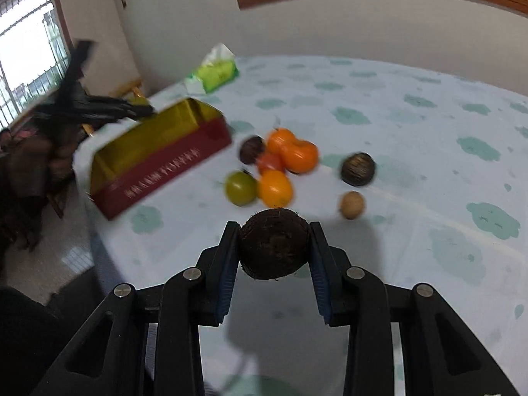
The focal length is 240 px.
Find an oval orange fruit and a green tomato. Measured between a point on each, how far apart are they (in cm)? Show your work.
Oval orange fruit: at (275, 190), depth ≈ 22.4 cm
Green tomato: at (241, 185), depth ≈ 23.6 cm
Gap in the image plane ≈ 3.4 cm
Depth gap = 23.6 - 22.4 = 1.2 cm
Total distance = √(gap in the image plane² + depth gap²) = √(3.4² + 1.2²) = 3.6 cm
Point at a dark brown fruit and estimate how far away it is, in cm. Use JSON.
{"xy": [273, 239], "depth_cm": 10.1}
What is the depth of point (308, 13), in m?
0.791
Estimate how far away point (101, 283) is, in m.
0.197
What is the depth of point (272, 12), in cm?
88.9
